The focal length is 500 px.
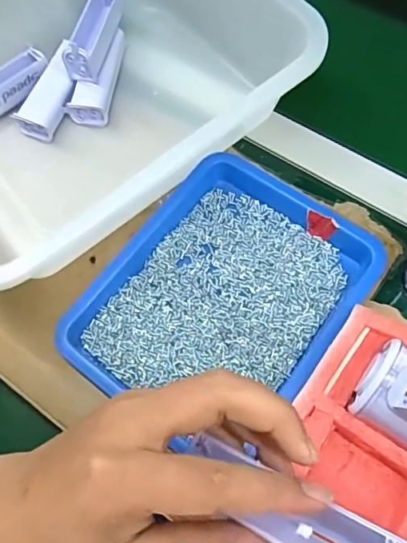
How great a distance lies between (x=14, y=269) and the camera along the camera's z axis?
34.3 cm

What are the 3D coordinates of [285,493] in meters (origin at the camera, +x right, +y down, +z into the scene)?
(0.031, 0.084, 0.192)

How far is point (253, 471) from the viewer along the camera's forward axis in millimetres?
193

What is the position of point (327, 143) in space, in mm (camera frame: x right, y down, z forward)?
(118, -121, 477)

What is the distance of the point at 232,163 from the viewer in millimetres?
441

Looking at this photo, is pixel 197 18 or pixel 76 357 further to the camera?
pixel 197 18

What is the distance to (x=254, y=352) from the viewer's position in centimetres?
38.1

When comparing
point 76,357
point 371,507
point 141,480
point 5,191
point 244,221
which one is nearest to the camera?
point 141,480

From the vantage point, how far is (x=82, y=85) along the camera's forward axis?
0.471 m

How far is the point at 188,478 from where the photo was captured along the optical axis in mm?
188

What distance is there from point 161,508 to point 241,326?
214 millimetres

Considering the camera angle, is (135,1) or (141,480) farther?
(135,1)

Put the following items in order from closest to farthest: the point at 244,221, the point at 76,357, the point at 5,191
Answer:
the point at 76,357, the point at 244,221, the point at 5,191

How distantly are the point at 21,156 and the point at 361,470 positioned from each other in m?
0.405

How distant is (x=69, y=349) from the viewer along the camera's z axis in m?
0.386

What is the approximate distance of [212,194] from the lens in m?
0.443

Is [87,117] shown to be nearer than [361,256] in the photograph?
No

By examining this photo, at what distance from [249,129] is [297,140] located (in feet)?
0.159

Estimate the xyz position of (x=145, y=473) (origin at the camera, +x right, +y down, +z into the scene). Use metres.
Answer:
(-0.021, 0.075, 0.187)

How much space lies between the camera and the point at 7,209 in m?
0.477

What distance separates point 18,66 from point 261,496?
1.460ft

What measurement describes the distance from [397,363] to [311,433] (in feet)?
0.231

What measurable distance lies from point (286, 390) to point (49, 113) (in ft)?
1.071
